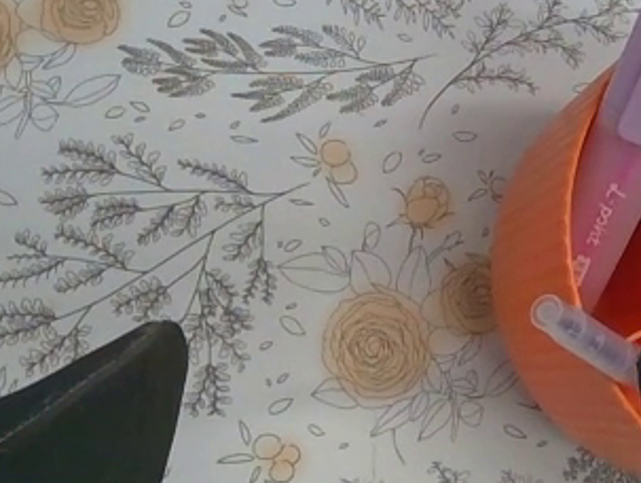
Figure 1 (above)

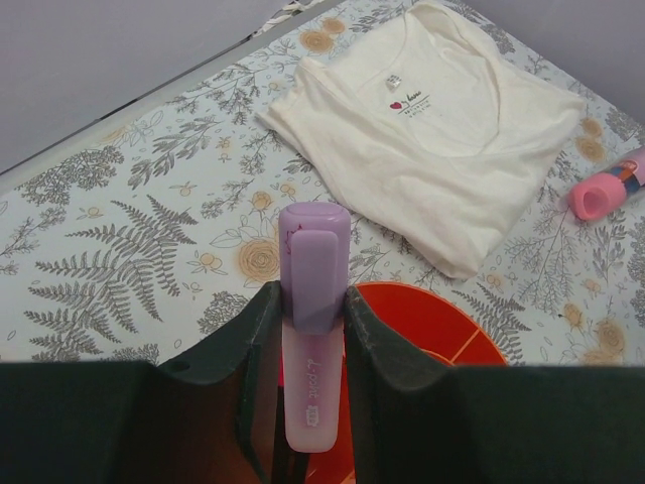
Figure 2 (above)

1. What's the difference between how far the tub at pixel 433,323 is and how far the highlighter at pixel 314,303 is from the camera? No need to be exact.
104 mm
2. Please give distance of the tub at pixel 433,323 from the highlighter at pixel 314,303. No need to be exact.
130 mm
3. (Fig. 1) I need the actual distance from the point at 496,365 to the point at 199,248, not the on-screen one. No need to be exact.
114 mm
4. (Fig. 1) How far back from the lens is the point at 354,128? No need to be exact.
310 mm
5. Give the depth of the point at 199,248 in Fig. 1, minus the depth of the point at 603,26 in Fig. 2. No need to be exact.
-219 mm
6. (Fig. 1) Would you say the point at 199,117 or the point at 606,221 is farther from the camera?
the point at 199,117
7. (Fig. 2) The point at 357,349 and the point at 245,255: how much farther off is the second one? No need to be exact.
233 mm
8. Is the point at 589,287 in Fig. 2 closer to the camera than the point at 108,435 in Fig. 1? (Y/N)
N
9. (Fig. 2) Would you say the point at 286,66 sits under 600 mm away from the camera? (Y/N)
Y
